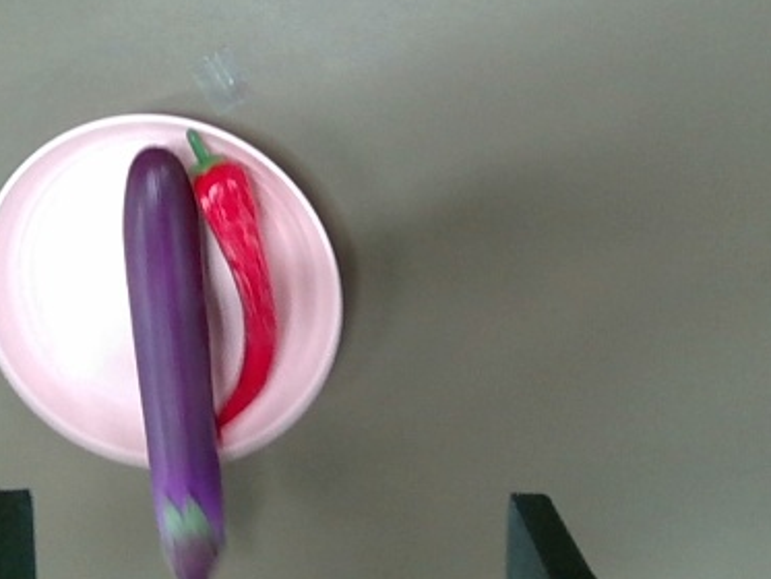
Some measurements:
> Work out how far the gripper fingertips are from the pink plate located at (x=52, y=302). Measure in cm. Roughly is fine. Just the number.
31
